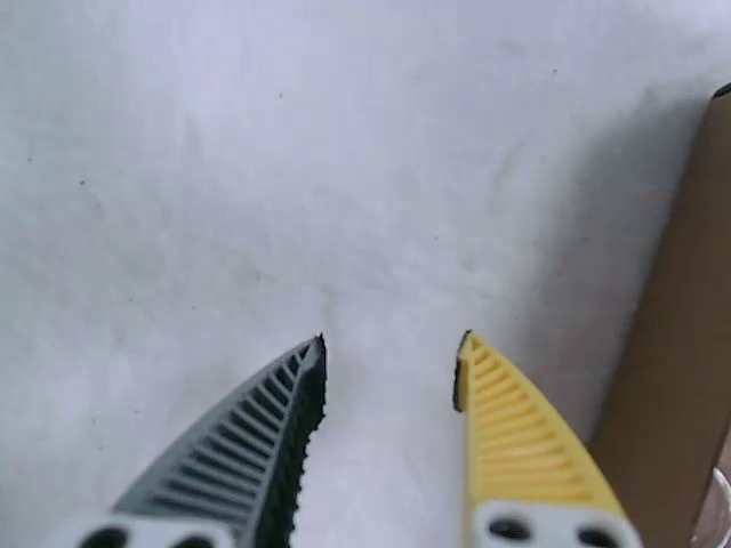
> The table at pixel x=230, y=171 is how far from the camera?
0.152 m
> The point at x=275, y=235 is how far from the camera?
0.152 m
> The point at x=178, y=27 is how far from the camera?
0.152 m
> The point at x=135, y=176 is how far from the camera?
0.152 m
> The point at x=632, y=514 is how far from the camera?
0.124 m
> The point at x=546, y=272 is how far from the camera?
0.153 m
